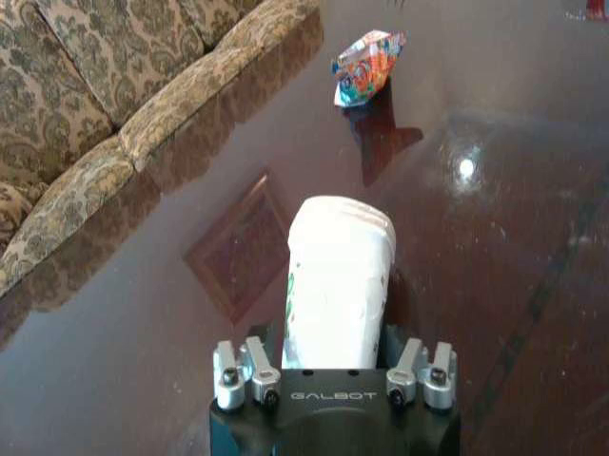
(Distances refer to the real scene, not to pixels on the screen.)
<question>Compute the norm of the vector from the point at (8, 203) to the point at (148, 59). Round it.</question>
<answer>about 29 inches</answer>
<question>Find the depth of the point at (148, 59). Round it.</question>
<answer>about 58 inches</answer>
<question>What depth does the camera see the point at (411, 96) at? Round it.</question>
<answer>about 16 inches</answer>
<question>What's the depth to the point at (188, 158)? Round it.</question>
<answer>about 26 inches</answer>
<question>I need to know if the point at (487, 63) is closer than 10 inches to the camera. True or false?</question>
<answer>false</answer>
